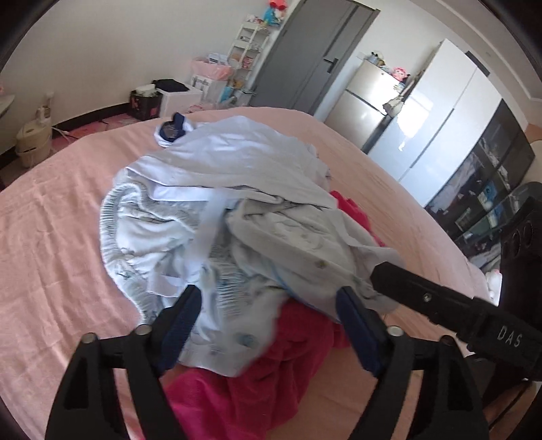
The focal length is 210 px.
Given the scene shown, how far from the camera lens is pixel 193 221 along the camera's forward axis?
0.562 feet

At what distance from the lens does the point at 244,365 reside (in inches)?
4.42

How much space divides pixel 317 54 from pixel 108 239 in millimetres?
2683

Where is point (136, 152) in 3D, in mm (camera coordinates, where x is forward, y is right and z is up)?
(244, -191, 112)

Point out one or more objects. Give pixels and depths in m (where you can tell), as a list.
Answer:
- dark blue collar [173,129]: 0.293 m
- bed [50,219]

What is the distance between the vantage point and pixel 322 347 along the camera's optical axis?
0.471 feet

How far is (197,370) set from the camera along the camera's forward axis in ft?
0.36

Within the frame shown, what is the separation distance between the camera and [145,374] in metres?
0.05

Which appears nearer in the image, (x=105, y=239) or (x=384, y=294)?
(x=384, y=294)

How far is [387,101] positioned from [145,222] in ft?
6.73

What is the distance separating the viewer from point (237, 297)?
0.435 feet

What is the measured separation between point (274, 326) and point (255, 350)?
0.02 meters

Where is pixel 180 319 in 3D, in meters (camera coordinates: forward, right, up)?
(0.085, -0.041, -0.042)

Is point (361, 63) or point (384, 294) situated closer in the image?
point (384, 294)

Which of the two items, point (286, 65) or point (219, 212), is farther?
point (286, 65)

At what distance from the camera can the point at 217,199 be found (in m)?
0.18

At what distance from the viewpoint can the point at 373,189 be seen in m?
0.64

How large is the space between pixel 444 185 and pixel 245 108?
6.456 ft
